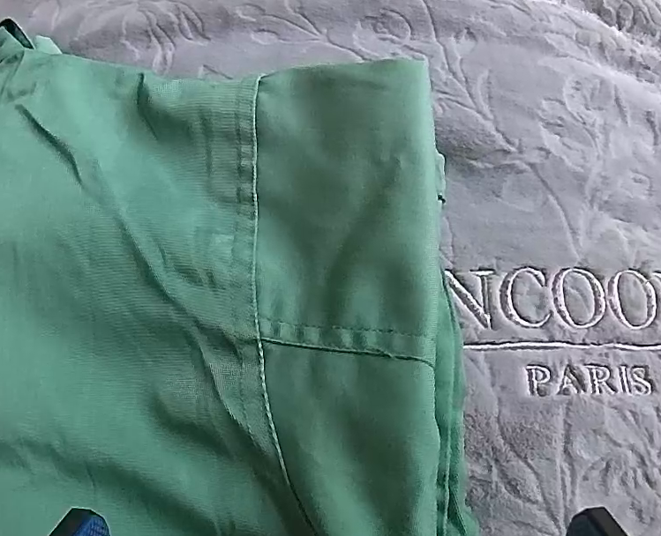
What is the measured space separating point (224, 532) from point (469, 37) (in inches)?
9.50

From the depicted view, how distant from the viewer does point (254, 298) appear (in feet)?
0.590

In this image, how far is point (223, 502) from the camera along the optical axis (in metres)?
0.160

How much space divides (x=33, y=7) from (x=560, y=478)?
0.401m

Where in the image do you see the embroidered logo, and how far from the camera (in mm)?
(625, 332), 189 mm

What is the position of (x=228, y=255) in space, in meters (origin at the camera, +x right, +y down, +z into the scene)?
(-0.036, -0.005, 0.189)

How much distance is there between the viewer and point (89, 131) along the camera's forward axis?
216mm

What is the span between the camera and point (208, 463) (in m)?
0.165

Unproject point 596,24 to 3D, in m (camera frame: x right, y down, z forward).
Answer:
(0.137, -0.135, 0.243)

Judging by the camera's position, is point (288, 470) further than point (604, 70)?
No

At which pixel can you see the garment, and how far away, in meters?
(183, 366), 0.177 meters

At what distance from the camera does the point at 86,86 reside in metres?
0.228

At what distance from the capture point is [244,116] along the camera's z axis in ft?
0.659

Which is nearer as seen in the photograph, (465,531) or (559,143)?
(465,531)

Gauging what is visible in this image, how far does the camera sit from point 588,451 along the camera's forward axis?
6.76 inches

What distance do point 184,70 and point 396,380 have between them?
196 mm

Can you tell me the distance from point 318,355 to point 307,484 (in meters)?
0.040

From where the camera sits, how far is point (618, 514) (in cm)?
16.2
